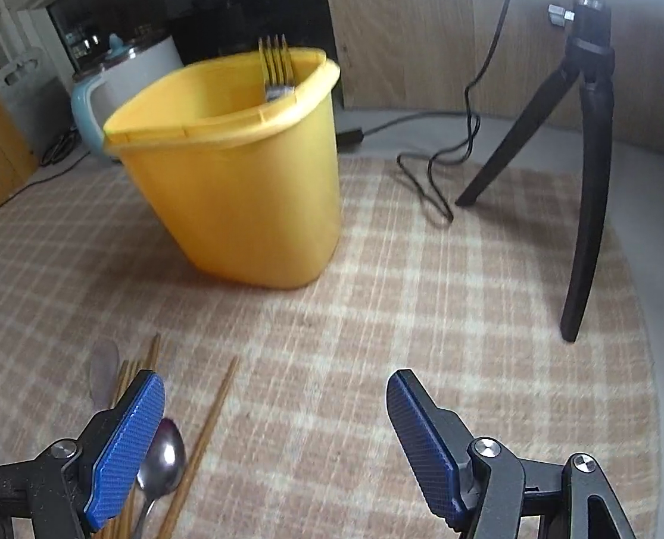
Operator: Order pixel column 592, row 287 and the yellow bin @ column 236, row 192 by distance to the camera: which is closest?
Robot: yellow bin @ column 236, row 192
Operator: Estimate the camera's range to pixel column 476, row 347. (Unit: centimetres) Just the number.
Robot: 21.7
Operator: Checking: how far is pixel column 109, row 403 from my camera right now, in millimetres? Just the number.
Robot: 210
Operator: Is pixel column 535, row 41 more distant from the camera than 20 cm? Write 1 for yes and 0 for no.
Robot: 1
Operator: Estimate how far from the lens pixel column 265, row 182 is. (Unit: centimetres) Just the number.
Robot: 18.5
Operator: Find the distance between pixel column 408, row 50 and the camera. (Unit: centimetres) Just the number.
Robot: 37.9
